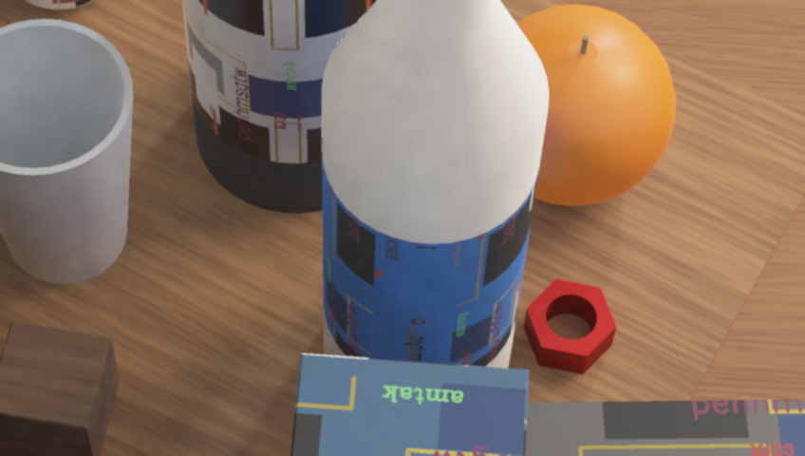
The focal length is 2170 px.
Can you tell how far the cup near (57,125) is from the camera? (Unit: millimetres) Return JSON.
=> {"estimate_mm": 885}
Tell me the distance from the camera to the nut near (579,306). (Unit: millimetres) Return JSON.
=> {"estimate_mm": 886}
Give me the depth of the spot at (44,231). (Unit: millimetres) Return JSON.
=> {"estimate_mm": 847}
If you measured straight from the cup near (57,125) to the spot at (44,231) with a ruler, what would you get? (Unit: millimetres) Return JSON.
=> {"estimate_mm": 57}
camera to the spot at (715,417) distance pls
(Unit: millimetres) Return JSON.
=> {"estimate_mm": 798}
Quick sanity check: the spot at (578,44) more than 1000 millimetres out from the camera? Return JSON.
=> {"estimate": false}
What distance separates the spot at (528,272) from the camera? (Unit: millimetres) Return JSON.
=> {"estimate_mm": 904}
